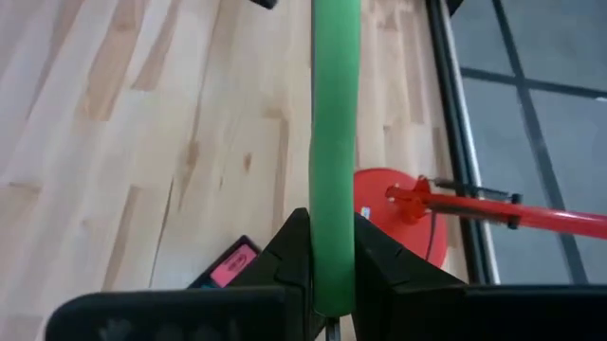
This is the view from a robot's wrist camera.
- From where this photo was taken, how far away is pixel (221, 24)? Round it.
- 46 cm
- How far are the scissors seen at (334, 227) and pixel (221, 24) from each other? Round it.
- 47 cm
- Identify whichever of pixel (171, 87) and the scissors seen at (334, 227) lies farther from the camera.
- pixel (171, 87)
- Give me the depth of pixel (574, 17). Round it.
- 211 cm
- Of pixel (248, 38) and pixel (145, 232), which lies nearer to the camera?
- pixel (145, 232)
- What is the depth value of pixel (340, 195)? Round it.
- 8 cm
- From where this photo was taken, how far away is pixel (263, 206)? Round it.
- 37 cm
